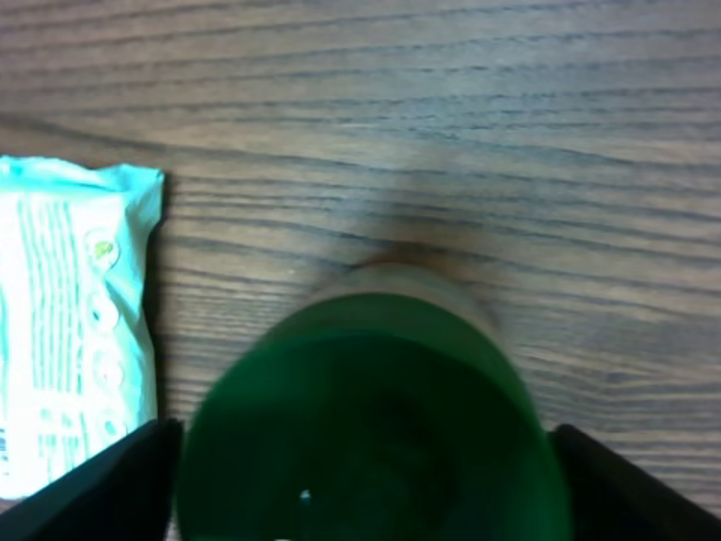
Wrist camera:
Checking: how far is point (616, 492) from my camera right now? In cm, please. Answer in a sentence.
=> Looking through the camera, point (616, 492) is about 6.8 centimetres away.
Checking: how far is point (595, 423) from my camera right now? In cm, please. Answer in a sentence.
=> Looking through the camera, point (595, 423) is about 15.4 centimetres away.
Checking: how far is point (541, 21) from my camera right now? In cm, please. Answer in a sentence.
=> Looking through the camera, point (541, 21) is about 14.3 centimetres away.
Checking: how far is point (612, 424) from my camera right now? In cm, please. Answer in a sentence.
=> Looking through the camera, point (612, 424) is about 15.4 centimetres away.
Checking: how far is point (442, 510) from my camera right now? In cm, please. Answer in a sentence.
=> Looking through the camera, point (442, 510) is about 7.6 centimetres away.
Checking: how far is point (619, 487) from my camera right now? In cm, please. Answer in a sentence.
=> Looking through the camera, point (619, 487) is about 6.8 centimetres away.
